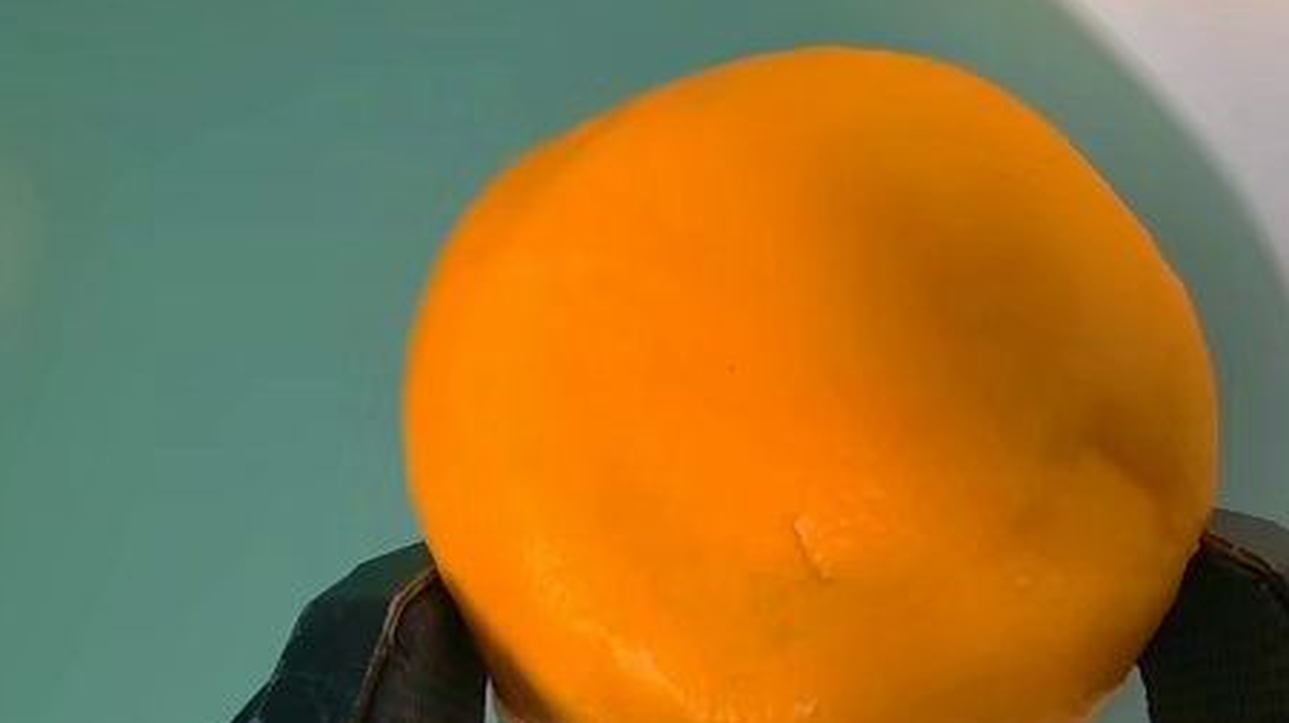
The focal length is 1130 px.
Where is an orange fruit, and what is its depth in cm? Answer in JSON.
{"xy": [815, 447], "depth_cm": 7.4}
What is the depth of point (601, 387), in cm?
7.7
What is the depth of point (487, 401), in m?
0.079
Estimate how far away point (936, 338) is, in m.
0.076
